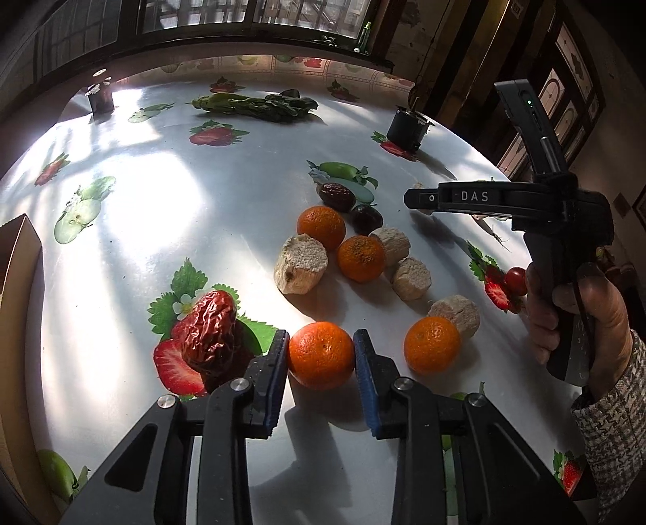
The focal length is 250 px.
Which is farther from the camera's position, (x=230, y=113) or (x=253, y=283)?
(x=230, y=113)

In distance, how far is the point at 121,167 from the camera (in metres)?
0.185

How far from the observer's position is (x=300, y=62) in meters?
0.412

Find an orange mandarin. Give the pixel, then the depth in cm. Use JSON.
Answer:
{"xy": [321, 354], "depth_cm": 10.0}

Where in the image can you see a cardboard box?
(18, 259)

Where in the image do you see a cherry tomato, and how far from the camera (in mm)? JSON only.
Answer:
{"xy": [516, 281], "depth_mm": 196}

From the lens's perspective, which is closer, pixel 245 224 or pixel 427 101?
pixel 245 224

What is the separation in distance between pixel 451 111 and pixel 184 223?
1373mm

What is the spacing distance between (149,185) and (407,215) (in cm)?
25.1

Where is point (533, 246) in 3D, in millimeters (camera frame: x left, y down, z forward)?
(-147, -18, 125)

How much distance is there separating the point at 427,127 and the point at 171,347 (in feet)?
1.400

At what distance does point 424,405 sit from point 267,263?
0.127 m

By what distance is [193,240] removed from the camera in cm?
15.6

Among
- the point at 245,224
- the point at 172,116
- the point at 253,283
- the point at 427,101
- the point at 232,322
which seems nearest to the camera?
the point at 232,322

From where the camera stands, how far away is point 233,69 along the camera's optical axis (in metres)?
0.384

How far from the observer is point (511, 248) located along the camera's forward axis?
0.264m

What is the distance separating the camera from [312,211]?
0.165m

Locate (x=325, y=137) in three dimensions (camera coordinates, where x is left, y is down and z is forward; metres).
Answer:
(-0.005, -0.179, 0.299)

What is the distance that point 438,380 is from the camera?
0.139 m

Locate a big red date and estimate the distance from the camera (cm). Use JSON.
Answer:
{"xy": [210, 331], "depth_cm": 10.2}

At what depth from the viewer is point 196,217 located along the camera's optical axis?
168 millimetres
